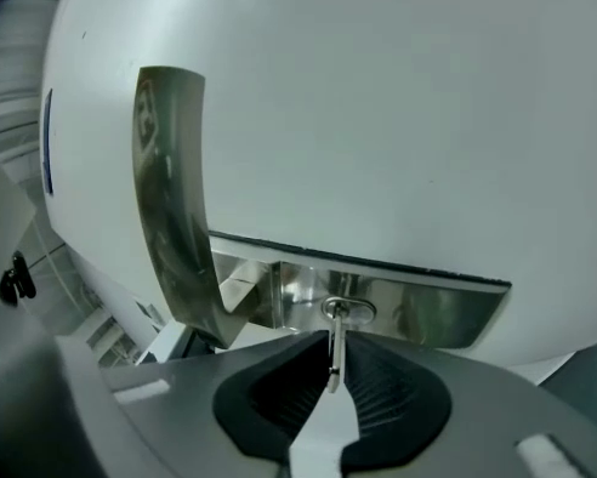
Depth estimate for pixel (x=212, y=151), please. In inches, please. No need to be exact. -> About 5 in.
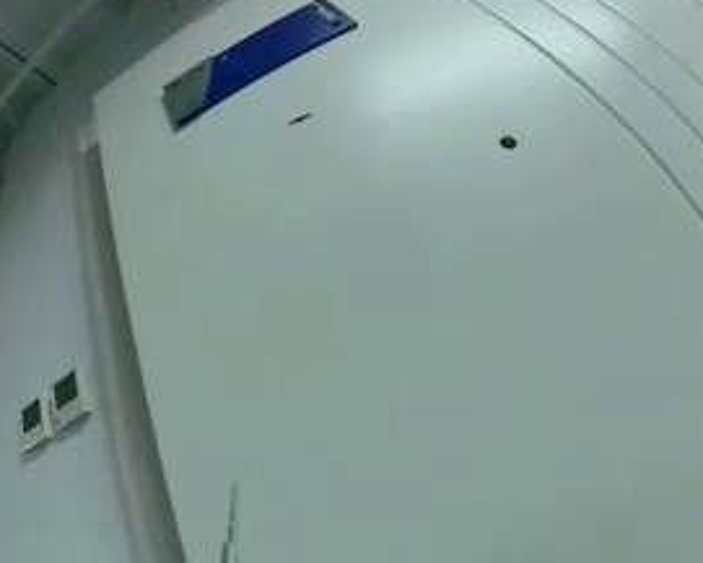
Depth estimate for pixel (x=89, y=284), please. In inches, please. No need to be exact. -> About 22 in.
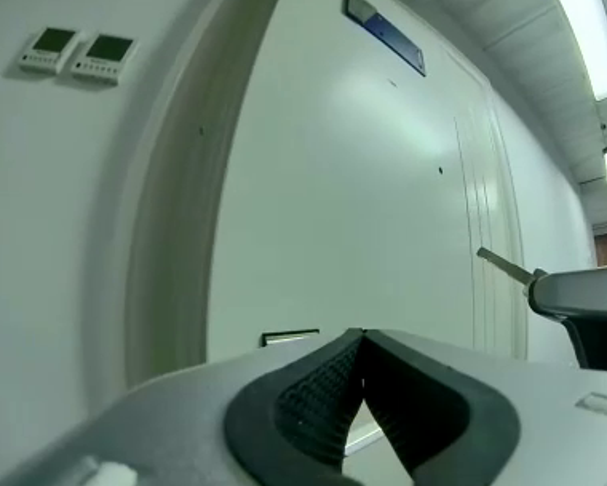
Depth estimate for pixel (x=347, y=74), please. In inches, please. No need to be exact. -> About 13 in.
